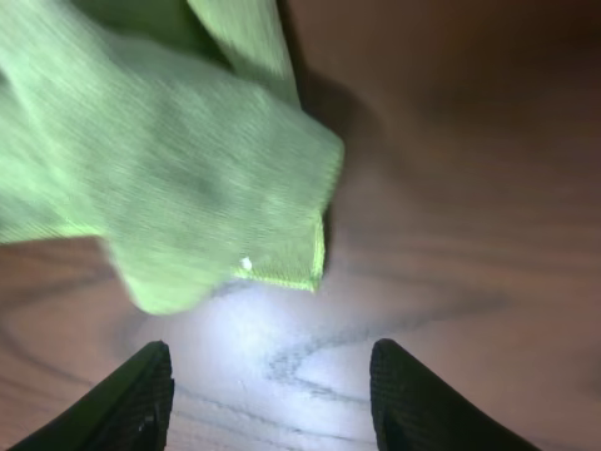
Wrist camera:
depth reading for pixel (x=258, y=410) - 21 cm.
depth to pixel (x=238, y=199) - 17 cm.
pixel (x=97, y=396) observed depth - 7 cm.
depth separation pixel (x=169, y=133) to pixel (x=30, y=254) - 7 cm.
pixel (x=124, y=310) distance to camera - 22 cm.
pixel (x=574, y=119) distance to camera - 16 cm.
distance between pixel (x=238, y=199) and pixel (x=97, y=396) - 11 cm.
